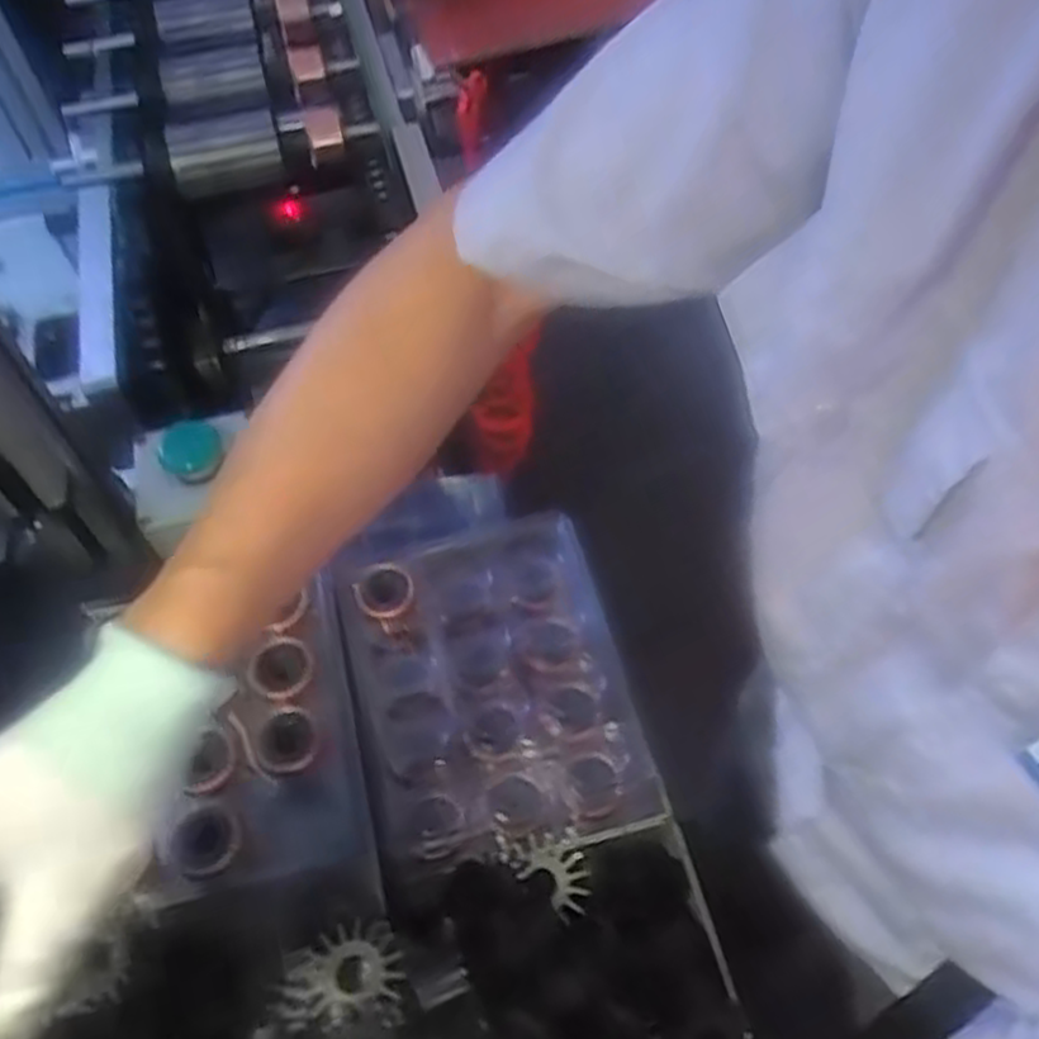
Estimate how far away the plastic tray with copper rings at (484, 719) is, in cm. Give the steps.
Endpoints: (510, 522), (585, 837)
Actual size ≈ 19.3 cm
Size in pixels = √((585 − 510)² + (837 − 522)²) = 324 px
Focal length ≈ 930 px
Depth = focal length × actual size ÷ size in pixels = 930 × 19.3 ÷ 324 = 55.4 cm
